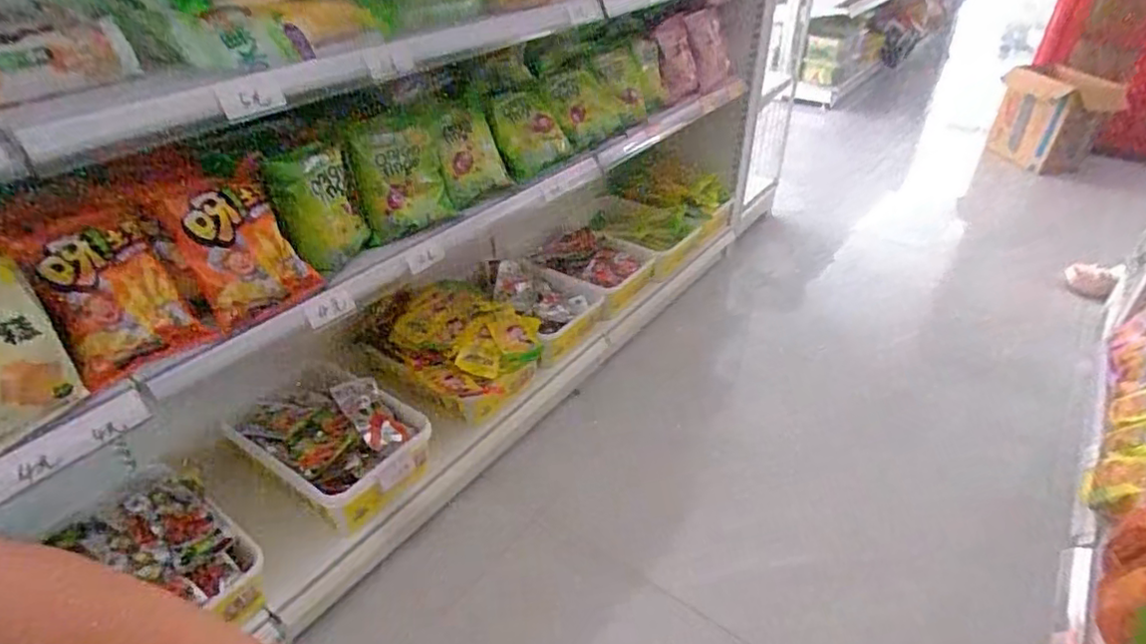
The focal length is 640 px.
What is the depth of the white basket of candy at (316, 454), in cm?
112.5
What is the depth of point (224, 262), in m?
0.782
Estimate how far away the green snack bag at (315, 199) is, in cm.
89.4
